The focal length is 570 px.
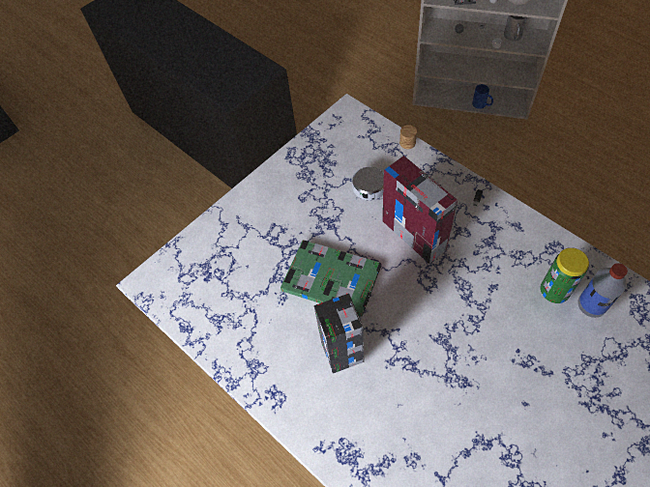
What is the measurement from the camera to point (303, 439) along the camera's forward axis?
3.719 ft

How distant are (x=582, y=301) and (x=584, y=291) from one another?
2.6cm

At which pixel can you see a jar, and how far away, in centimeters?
(564, 275), 114.0 centimeters

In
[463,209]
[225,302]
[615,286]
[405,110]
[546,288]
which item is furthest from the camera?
[405,110]

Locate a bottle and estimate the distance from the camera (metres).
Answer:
[603,290], 1.126 metres

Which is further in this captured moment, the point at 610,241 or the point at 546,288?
the point at 610,241

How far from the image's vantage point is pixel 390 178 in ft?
3.980

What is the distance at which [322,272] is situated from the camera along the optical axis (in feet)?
4.276

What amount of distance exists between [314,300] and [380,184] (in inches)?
13.33

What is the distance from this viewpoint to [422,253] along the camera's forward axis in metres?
1.312

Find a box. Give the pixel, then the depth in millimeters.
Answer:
[340, 332], 1037 millimeters

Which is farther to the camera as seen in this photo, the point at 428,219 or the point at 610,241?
the point at 610,241

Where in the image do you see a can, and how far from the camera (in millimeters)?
(369,183), 1404 millimeters

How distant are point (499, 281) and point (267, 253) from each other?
543 mm

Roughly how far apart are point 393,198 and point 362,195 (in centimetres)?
15.7

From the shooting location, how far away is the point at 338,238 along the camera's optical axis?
136.9 cm

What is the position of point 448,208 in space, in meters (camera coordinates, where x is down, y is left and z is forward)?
(-0.072, -0.252, 1.155)

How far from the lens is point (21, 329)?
7.637 ft

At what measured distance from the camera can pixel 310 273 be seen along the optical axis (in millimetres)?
1304

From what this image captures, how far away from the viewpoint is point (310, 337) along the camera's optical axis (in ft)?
4.078

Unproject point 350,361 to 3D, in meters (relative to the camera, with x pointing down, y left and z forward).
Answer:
(0.244, -0.053, 1.174)
